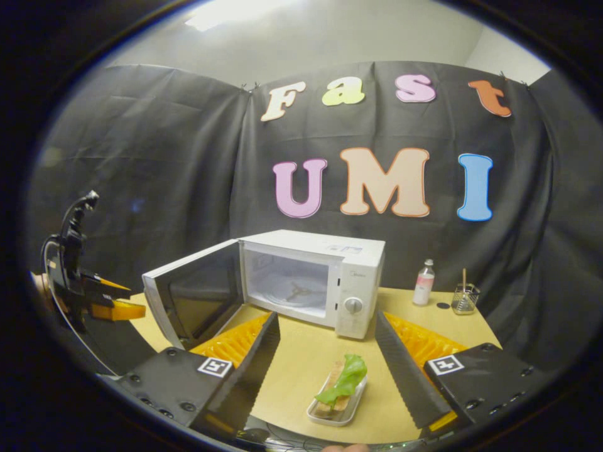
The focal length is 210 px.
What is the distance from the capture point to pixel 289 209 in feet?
2.98

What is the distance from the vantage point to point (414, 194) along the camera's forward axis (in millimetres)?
638

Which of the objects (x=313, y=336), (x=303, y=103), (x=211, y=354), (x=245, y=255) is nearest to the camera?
(x=211, y=354)

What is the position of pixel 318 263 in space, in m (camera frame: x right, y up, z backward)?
(0.039, -0.101, -0.460)

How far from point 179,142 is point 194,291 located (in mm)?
911

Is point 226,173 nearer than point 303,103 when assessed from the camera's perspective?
No

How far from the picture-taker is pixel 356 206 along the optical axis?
747 mm

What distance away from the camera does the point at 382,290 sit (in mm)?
679

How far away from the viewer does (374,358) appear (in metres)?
0.35

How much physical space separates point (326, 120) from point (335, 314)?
0.89m

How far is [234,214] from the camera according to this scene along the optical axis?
107.7 centimetres

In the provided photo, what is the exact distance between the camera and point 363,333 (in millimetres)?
404

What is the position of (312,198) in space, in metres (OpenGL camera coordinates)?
(0.045, 0.135, -0.848)

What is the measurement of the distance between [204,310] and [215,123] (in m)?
1.13

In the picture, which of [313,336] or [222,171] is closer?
[313,336]

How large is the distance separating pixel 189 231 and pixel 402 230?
103.9 cm

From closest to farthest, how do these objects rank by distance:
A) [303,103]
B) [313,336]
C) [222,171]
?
1. [313,336]
2. [303,103]
3. [222,171]

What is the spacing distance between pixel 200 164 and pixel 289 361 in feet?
3.56

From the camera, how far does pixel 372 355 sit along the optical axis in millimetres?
360

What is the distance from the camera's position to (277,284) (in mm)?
636

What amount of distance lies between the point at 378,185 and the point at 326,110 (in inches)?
19.87

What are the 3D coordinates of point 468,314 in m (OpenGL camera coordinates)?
(0.532, -0.334, -0.422)

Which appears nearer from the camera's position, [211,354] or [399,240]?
[211,354]
